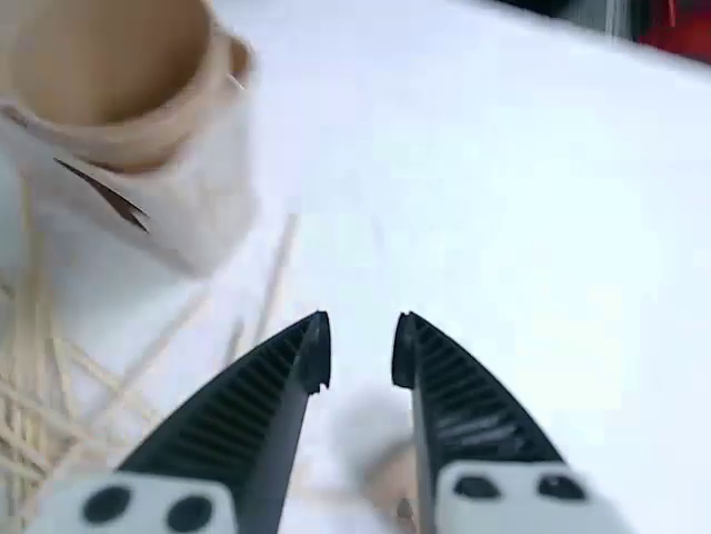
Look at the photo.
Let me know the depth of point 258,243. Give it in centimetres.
roughly 33.0 cm
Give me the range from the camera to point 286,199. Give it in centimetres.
roughly 34.0 cm
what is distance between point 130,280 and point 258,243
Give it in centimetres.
roughly 8.1 cm
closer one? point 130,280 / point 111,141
point 111,141
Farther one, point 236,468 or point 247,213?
point 247,213
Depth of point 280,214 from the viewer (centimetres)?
roughly 33.7 cm
